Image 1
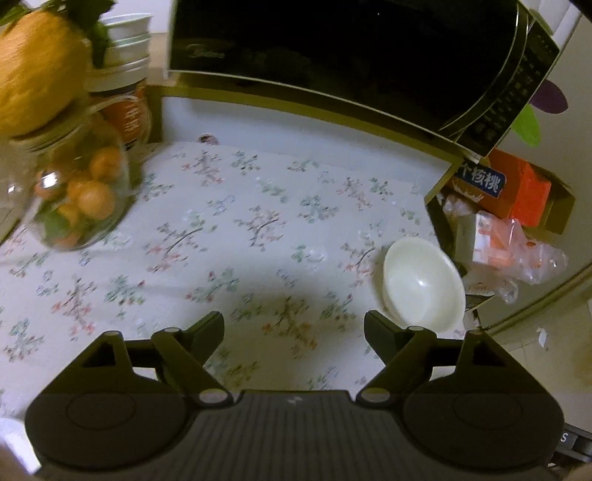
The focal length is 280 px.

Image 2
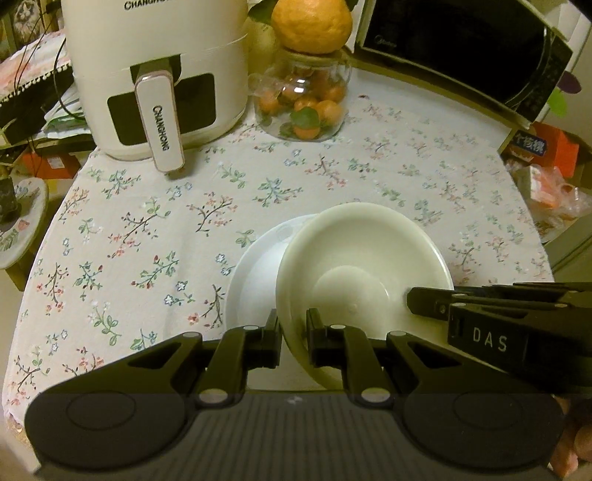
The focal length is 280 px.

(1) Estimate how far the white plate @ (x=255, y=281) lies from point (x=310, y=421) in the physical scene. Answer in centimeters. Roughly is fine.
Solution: 17 cm
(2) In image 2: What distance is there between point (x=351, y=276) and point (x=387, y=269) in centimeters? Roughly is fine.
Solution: 3 cm
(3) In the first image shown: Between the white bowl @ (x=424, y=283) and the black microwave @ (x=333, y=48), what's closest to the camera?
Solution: the black microwave
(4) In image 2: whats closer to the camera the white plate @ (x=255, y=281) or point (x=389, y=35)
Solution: the white plate @ (x=255, y=281)
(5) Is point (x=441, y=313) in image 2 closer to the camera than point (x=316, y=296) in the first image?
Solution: yes
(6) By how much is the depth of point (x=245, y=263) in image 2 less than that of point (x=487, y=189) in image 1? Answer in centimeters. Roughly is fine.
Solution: 26 cm
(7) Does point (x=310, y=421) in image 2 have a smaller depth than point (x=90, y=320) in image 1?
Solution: yes
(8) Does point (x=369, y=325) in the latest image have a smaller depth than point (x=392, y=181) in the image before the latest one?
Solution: yes
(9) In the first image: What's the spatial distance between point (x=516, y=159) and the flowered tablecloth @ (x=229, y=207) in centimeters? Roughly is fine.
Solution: 53 cm
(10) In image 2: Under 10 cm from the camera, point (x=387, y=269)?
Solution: no
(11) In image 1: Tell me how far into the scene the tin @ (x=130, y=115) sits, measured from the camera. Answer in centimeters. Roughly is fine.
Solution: 24 cm
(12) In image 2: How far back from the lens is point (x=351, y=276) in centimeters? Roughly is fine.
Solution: 19 cm
